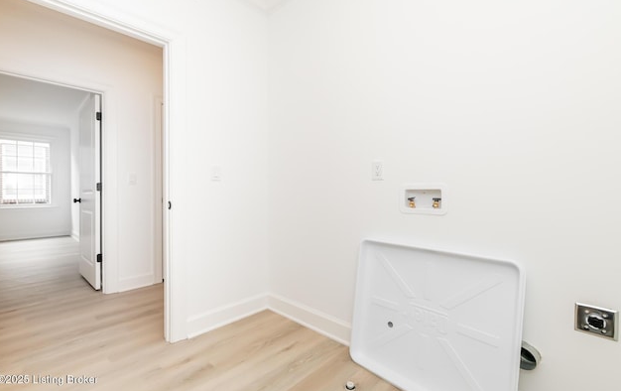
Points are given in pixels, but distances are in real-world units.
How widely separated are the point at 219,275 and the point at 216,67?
1611 millimetres

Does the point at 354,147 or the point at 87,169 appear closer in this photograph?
the point at 354,147

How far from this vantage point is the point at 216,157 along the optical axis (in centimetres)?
218

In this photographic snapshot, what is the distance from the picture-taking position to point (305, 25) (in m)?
2.19

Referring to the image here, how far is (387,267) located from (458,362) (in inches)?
22.6

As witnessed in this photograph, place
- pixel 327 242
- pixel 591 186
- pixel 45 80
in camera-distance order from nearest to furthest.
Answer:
pixel 591 186, pixel 327 242, pixel 45 80

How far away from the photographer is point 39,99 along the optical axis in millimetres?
4674

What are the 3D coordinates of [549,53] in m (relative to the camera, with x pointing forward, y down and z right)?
(1.21, -0.62, 1.03)

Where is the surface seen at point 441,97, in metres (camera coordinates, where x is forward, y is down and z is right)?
(1.52, -0.53, 0.71)

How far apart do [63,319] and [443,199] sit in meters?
3.02

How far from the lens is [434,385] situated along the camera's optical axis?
144 centimetres

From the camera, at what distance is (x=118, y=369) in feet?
5.37

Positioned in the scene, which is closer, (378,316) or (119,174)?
(378,316)

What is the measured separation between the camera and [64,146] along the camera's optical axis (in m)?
6.66

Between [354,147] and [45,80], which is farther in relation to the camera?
[45,80]

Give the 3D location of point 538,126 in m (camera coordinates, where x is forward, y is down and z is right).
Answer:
(1.24, -0.31, 1.01)

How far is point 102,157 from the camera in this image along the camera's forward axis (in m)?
2.93

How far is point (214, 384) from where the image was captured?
59.6 inches

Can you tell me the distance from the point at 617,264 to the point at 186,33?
2667 millimetres

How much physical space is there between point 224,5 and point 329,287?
91.4 inches

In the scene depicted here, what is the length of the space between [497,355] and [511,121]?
1.08m

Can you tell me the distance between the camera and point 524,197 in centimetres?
128

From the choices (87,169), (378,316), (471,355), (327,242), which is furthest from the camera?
(87,169)
